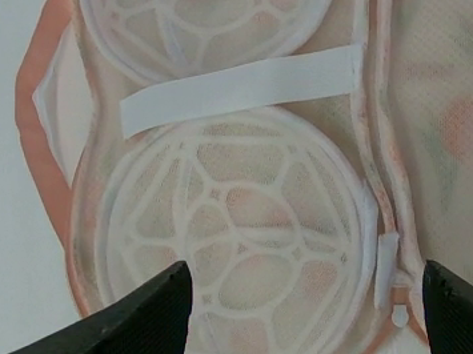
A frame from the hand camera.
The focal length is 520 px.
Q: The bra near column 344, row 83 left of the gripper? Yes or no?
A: no
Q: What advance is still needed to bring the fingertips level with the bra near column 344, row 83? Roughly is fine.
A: 13 cm
